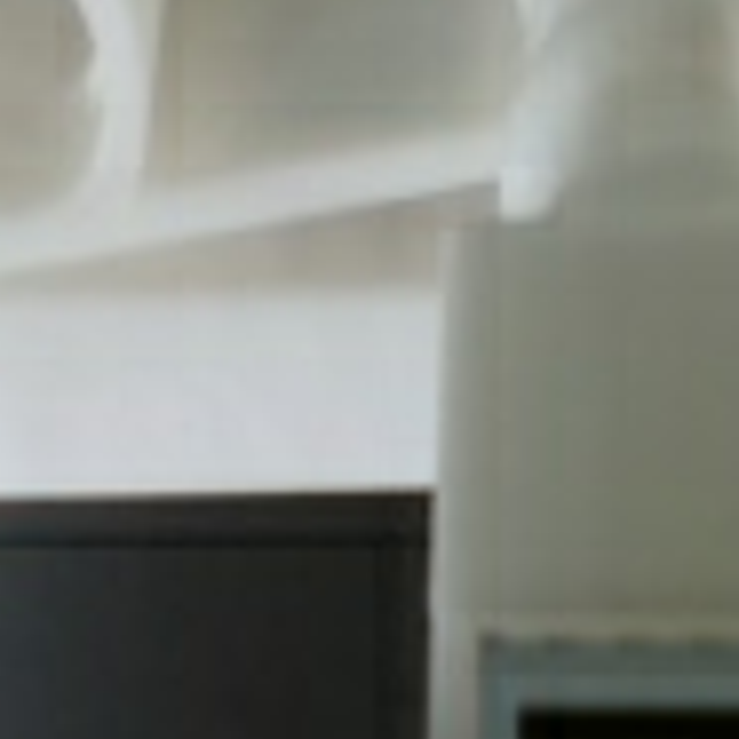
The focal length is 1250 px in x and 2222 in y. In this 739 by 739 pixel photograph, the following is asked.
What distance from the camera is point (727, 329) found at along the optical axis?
0.248 feet

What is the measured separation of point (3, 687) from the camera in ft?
0.771

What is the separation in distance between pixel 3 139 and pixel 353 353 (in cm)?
3.7

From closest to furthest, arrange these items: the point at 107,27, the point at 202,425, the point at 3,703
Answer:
the point at 107,27, the point at 202,425, the point at 3,703

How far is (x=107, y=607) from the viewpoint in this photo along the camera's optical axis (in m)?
0.222

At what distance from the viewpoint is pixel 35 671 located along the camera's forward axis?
233 mm

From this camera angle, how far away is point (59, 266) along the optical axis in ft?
0.462

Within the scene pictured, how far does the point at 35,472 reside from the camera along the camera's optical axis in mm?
153

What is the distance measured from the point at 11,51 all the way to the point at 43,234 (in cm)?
1.1

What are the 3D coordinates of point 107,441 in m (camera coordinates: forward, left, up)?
(0.150, 0.029, -0.005)

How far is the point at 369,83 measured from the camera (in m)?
0.131

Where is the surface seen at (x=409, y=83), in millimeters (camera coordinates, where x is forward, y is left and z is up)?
(129, -4, 16)

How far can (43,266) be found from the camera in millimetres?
140

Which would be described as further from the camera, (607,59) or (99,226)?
(99,226)

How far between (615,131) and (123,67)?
57 mm

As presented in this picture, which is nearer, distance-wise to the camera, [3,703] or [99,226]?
[99,226]

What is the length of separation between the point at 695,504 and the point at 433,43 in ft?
0.205

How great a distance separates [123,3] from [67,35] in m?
0.019

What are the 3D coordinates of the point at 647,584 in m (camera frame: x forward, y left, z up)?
(0.072, -0.016, -0.007)

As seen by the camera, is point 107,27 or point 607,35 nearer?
point 607,35

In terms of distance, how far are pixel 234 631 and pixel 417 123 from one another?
108 millimetres

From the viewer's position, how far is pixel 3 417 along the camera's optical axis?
0.490 feet

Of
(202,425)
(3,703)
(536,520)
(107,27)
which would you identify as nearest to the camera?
(536,520)
